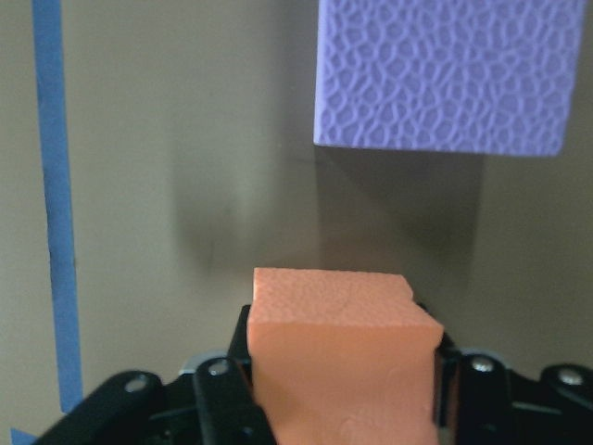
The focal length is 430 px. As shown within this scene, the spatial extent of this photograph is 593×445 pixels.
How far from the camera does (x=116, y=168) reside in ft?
0.54

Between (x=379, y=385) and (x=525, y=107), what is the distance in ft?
0.26

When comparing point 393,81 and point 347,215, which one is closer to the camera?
point 393,81

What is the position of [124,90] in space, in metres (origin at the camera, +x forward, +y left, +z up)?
(0.158, 0.066, 0.048)

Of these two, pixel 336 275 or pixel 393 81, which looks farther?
pixel 336 275

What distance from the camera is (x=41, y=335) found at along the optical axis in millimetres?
178

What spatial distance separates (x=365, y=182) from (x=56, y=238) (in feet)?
0.40

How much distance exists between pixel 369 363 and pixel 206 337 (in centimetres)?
8.4

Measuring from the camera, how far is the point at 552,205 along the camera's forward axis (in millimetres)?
170

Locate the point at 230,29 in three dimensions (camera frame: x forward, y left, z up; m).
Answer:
(0.154, 0.026, 0.069)

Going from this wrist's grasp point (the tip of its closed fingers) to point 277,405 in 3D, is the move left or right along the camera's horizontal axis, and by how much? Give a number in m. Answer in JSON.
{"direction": "left", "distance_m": 0.019}

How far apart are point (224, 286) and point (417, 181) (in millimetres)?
87

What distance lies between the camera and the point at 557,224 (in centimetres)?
17.1

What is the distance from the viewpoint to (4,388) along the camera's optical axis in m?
0.18

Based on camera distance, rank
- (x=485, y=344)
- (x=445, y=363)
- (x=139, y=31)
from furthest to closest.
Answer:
(x=485, y=344) → (x=139, y=31) → (x=445, y=363)

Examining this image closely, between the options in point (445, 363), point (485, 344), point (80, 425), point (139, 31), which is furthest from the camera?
point (485, 344)

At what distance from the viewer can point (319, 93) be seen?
98 mm

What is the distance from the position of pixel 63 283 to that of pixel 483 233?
16.8cm

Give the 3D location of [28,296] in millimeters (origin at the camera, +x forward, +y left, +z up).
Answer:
(174, 111, -30)

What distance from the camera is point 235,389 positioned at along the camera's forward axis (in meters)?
0.10

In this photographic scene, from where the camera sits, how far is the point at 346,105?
9.7 centimetres

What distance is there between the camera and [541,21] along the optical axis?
94mm

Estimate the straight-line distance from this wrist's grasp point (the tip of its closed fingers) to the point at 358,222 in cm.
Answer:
4.1

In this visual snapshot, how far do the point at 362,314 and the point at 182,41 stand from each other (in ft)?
0.37

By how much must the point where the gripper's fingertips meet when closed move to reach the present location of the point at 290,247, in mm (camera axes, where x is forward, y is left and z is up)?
(12, 17, 28)

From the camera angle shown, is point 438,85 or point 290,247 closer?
point 438,85

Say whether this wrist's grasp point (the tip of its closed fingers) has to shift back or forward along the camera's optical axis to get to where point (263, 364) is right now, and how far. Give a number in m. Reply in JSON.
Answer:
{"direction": "back", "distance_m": 0.042}
